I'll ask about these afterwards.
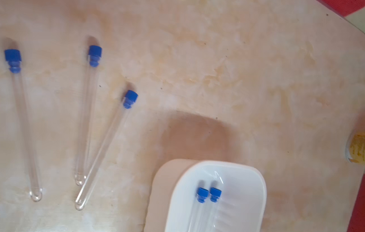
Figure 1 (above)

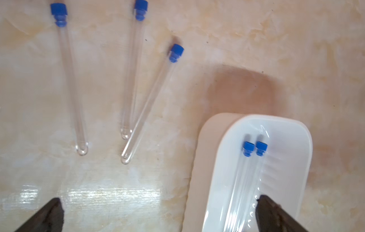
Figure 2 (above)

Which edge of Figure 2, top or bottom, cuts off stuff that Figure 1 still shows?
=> top
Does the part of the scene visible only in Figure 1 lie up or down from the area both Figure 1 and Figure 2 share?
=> up
